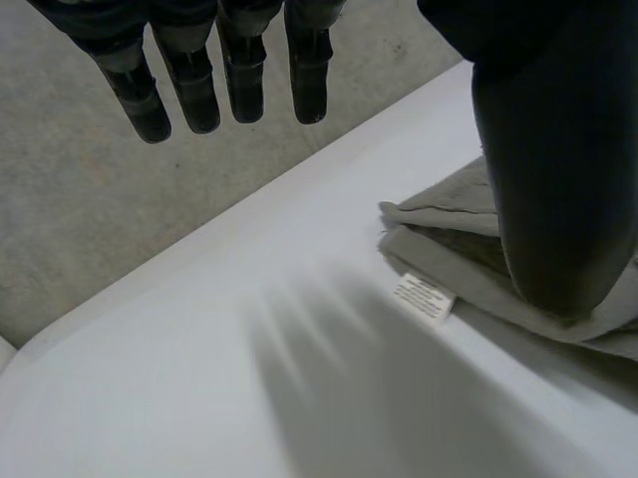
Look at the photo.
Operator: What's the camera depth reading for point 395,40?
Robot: 0.659 m
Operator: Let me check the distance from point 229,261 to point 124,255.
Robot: 0.250 m
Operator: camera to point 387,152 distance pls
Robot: 0.506 m
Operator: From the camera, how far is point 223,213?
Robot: 0.634 m
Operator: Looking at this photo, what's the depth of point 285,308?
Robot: 0.327 m
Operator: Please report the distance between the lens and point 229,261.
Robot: 0.465 m
